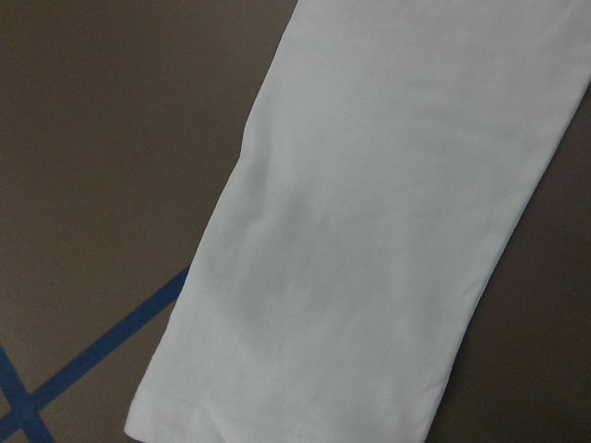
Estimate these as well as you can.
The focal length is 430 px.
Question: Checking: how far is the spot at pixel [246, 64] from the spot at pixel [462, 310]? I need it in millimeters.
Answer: I get 179 mm.

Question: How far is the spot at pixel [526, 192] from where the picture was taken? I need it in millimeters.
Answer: 213 mm.

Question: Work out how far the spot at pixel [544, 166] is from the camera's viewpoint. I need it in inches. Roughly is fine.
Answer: Somewhere near 9 in.

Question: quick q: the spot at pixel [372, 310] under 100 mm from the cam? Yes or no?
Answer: No

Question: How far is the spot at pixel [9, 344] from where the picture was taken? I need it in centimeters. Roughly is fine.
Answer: 21 cm from the camera.

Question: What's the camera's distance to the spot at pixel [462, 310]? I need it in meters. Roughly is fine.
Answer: About 0.20 m.

